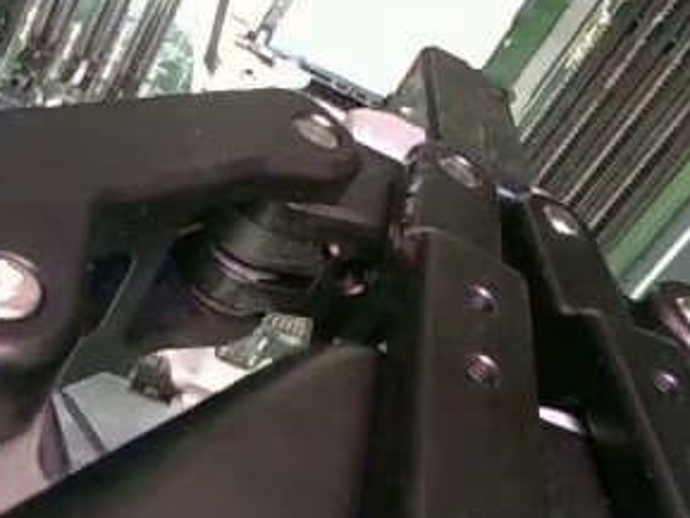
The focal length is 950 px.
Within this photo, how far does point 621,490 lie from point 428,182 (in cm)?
4.3

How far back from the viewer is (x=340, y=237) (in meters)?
0.109

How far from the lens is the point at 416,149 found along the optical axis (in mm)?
121

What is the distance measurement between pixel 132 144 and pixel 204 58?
12.8 cm

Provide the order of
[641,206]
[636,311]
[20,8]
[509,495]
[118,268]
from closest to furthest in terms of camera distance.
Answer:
[509,495]
[118,268]
[636,311]
[20,8]
[641,206]

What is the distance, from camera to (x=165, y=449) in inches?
2.77

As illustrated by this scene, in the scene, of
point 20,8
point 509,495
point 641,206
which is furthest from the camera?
point 641,206

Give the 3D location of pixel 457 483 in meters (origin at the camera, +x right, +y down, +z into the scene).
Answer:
(0.008, 0.016, 0.070)

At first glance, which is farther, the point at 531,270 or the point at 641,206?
the point at 641,206

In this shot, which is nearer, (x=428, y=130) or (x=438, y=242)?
(x=438, y=242)

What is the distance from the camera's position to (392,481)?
0.070 meters

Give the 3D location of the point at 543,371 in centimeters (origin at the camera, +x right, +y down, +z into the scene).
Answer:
(2.3, 1.3, 10.9)

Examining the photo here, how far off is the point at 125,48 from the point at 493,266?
143 millimetres

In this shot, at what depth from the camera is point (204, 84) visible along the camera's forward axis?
223mm

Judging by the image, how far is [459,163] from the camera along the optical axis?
0.124 meters

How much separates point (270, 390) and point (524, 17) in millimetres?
153

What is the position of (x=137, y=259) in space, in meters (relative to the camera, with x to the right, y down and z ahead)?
(-0.021, 0.000, 0.097)

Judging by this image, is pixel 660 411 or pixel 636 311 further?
pixel 636 311

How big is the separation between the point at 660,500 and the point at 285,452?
32 millimetres

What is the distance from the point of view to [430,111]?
0.465ft

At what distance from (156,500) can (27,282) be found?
1.9 centimetres

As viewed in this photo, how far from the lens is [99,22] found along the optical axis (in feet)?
0.699

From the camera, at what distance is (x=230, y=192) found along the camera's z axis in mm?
98
